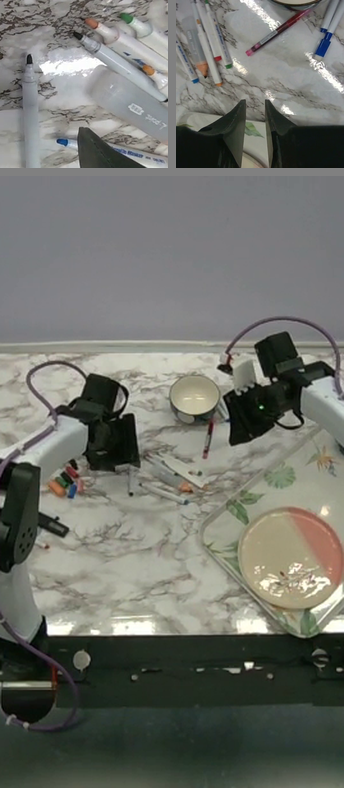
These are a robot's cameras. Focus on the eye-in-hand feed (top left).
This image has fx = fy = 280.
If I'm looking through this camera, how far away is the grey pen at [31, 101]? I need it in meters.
0.172
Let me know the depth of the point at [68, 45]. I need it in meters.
0.170
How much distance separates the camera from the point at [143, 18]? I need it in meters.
0.183
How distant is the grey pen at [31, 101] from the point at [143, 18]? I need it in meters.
0.086
